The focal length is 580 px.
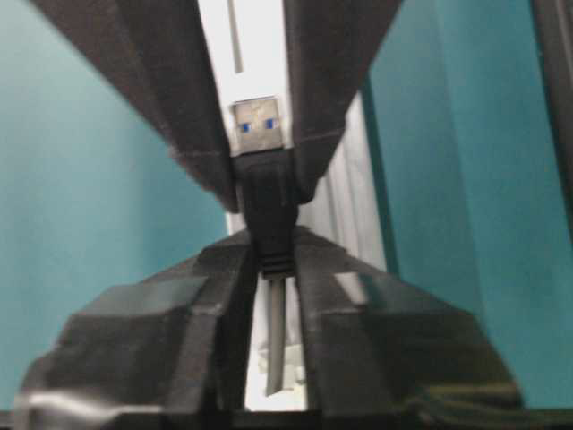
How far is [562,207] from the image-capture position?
255 mm

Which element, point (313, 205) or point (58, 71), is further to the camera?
point (58, 71)

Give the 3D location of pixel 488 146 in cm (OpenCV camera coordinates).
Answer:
(9.1, -3.4, 25.7)

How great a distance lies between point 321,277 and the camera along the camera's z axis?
0.100 meters

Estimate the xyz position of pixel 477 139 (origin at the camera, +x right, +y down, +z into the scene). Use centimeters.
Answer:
(8.6, -3.7, 25.7)

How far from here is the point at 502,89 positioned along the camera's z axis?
0.849 ft

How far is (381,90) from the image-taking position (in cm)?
25.9

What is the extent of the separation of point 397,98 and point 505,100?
48 mm

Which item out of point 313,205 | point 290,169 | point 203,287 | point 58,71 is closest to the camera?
point 203,287

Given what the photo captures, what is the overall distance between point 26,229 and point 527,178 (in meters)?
0.223

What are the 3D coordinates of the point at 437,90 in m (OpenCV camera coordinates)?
(0.069, -0.059, 0.259)

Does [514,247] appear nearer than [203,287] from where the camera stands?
No

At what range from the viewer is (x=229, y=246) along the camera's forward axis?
125 millimetres

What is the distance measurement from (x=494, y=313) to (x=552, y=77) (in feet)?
0.354

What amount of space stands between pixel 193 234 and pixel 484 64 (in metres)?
0.150

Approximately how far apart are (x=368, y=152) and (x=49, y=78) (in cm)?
14.8

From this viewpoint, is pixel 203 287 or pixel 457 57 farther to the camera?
pixel 457 57

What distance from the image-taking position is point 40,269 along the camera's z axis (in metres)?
0.258

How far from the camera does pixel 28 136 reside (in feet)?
0.860

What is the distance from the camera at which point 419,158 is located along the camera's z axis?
0.843 feet

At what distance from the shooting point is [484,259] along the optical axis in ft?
0.832

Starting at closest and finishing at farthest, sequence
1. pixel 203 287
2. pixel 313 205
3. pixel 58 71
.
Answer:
pixel 203 287, pixel 313 205, pixel 58 71

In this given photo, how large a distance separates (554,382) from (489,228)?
0.071m
